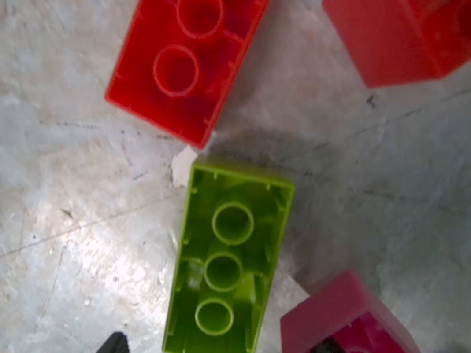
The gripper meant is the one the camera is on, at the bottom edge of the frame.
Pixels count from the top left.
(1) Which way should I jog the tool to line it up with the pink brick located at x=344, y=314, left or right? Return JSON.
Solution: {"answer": "right"}
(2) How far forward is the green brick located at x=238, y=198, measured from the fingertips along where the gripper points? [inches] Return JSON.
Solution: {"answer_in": 0.7}
